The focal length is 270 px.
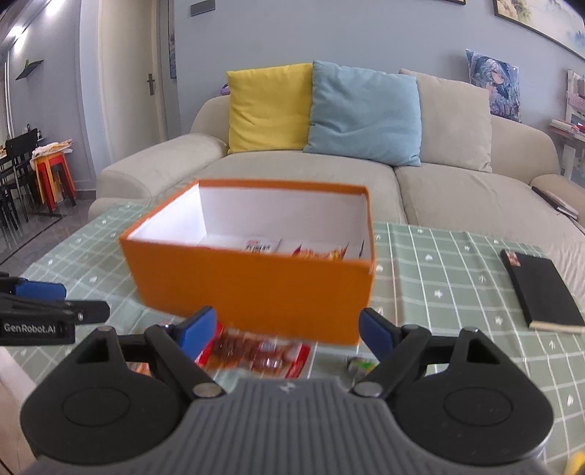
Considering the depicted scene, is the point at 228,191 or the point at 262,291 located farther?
the point at 228,191

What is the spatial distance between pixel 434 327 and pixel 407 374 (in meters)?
0.290

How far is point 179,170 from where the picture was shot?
0.912 meters

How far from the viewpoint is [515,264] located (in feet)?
1.233

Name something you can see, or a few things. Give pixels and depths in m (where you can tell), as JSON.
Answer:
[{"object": "red packet", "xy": [256, 354], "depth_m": 0.275}, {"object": "beige sofa", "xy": [293, 172], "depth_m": 0.800}, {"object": "black notebook", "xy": [541, 292]}]

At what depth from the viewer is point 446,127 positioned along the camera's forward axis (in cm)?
86.6

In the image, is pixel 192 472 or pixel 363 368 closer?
pixel 192 472

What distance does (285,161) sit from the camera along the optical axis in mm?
908

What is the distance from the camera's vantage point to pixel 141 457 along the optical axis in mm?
31

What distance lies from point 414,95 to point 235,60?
38.01 inches

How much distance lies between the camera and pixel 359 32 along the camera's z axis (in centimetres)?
101.2

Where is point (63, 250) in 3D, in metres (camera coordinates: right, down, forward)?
(-0.534, 0.009, 0.489)

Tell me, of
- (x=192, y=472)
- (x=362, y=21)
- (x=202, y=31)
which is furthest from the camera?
(x=202, y=31)

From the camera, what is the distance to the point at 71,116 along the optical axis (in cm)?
160.2

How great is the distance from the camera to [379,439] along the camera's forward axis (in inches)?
1.54

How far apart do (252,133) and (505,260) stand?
3.316ft

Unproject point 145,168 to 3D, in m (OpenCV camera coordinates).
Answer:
(-0.493, -0.269, 0.827)

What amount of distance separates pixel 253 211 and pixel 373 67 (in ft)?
3.717
